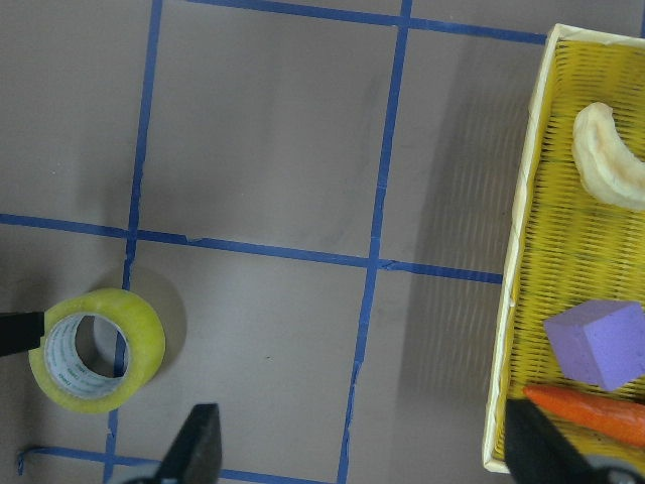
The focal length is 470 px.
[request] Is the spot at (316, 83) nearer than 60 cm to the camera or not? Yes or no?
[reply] yes
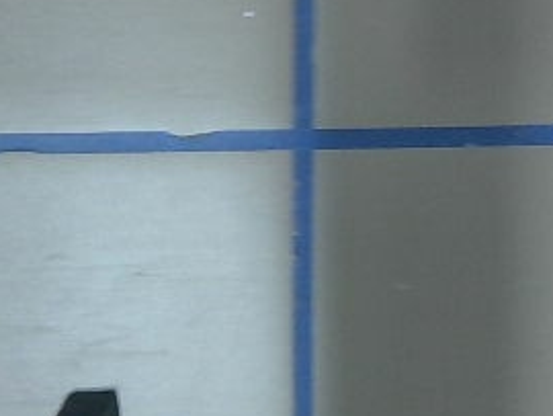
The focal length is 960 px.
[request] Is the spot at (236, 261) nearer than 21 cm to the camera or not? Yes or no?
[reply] no
